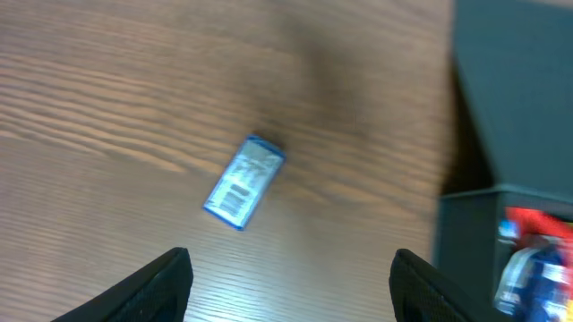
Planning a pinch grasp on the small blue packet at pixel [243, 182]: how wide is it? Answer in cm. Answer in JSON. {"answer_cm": 3.9}
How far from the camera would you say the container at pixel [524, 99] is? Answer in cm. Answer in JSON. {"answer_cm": 26.4}
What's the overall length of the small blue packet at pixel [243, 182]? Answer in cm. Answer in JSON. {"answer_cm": 7.9}
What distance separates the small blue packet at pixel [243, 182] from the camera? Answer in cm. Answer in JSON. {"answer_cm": 24.9}
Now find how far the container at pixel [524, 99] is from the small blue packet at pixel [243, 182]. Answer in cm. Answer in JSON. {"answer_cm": 26.6}
